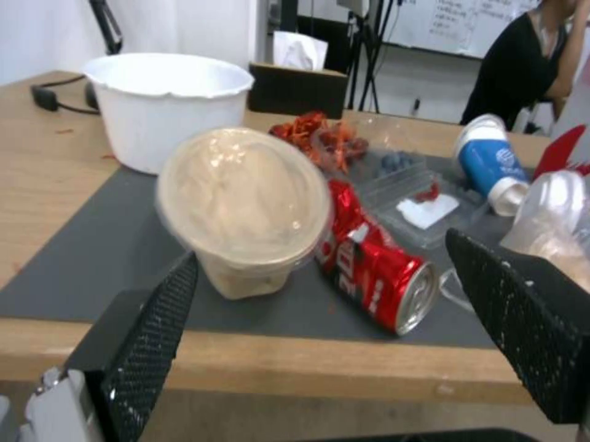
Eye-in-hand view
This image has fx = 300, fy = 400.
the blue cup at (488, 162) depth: 455 mm
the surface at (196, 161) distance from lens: 307 mm
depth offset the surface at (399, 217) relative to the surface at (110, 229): 77 mm
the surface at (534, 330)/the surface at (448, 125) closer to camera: the surface at (534, 330)
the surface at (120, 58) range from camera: 465 mm
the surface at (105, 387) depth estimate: 68 mm
